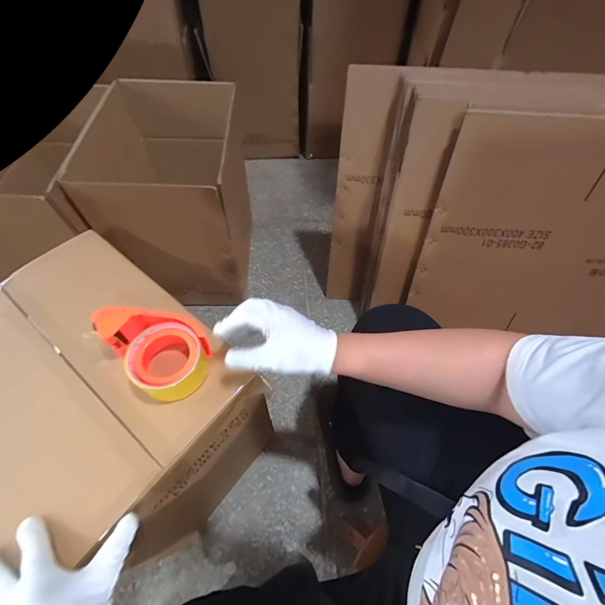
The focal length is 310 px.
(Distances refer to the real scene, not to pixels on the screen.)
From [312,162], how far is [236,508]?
125.1cm

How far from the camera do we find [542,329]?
84.2cm

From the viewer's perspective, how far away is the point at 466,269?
75.7cm

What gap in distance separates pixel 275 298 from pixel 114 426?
0.676 metres

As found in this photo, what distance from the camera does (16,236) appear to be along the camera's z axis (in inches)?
28.97

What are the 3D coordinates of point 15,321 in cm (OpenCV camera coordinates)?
(-39.2, 2.6, 42.6)

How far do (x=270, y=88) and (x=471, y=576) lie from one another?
4.519 feet

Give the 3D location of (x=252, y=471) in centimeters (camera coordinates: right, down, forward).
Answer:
(-12.0, 40.3, 74.6)

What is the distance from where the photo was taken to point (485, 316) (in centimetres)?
82.4

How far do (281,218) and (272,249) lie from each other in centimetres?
16.2

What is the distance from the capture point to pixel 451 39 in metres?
0.804

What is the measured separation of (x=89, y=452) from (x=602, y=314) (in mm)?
1106

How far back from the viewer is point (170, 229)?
0.683m

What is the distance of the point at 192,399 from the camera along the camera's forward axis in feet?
1.288

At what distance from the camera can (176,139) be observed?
917 millimetres

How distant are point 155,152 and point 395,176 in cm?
70.3

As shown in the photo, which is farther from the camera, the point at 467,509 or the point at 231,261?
the point at 231,261

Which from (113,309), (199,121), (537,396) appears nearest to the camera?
(537,396)

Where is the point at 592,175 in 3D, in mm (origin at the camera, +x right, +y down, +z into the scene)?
(684, -300, 735)

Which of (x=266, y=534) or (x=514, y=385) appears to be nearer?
(x=514, y=385)

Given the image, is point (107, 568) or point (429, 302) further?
point (429, 302)

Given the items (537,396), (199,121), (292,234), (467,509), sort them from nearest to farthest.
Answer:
(467,509) → (537,396) → (199,121) → (292,234)

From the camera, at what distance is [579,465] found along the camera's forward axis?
0.194m
